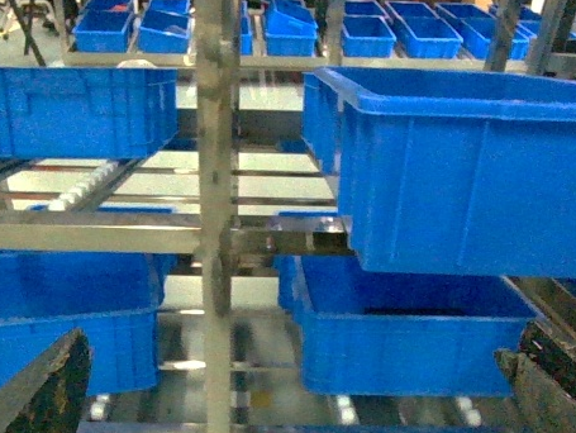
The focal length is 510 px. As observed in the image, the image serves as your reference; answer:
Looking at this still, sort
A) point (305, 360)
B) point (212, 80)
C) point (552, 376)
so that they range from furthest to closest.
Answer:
point (305, 360) → point (212, 80) → point (552, 376)

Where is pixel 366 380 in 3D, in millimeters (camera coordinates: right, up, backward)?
(146, -308, -962)

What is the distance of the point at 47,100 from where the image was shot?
87.0cm

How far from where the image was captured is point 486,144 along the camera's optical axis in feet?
1.536

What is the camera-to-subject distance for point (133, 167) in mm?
1020

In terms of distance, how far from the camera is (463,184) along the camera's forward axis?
19.11 inches

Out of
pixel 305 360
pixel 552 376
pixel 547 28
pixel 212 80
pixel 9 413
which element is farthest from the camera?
pixel 547 28

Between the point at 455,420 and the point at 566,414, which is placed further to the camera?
the point at 455,420

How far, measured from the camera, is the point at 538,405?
0.319 feet

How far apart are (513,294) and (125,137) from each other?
791 millimetres

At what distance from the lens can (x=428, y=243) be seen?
0.508 m

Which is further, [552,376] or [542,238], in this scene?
[542,238]

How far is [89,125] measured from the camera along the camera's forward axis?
2.923 ft

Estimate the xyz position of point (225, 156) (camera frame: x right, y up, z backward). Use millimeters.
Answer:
(-74, 71, -610)

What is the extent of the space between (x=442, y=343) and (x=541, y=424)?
0.900 meters

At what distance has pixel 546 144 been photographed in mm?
474

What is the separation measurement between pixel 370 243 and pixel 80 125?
61.4 cm

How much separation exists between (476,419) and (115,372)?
652 millimetres

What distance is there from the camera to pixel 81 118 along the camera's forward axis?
0.885 m

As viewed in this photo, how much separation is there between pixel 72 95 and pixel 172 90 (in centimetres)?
31.2

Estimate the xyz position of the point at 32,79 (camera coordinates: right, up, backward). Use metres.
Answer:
(-0.434, 0.234, -0.857)

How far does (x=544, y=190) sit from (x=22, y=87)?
0.807 m

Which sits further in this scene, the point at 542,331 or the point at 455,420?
the point at 455,420
